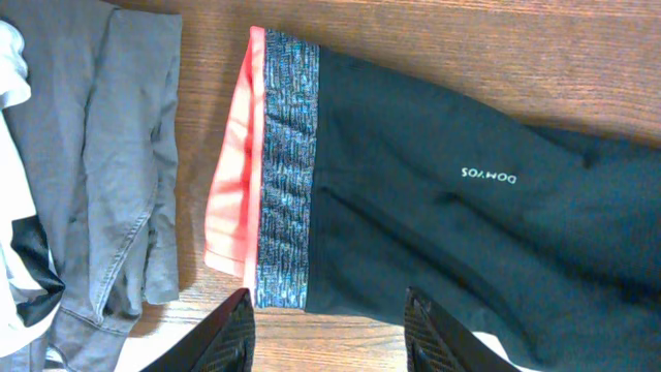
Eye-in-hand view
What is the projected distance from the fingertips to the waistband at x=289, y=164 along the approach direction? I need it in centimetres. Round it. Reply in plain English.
The waistband at x=289, y=164 lies ahead of the gripper tips, along the gripper axis, by 16 centimetres.
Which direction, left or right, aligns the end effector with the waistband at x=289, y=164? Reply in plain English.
Relative to my fingers, the waistband at x=289, y=164 is on my left.
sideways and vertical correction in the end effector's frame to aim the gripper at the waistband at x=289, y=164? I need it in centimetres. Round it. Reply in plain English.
The in-plane displacement from the gripper axis to the waistband at x=289, y=164 amounts to 3 centimetres to the left and 2 centimetres down.
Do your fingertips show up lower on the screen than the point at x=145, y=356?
No.
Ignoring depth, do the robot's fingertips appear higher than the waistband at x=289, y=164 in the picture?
No.
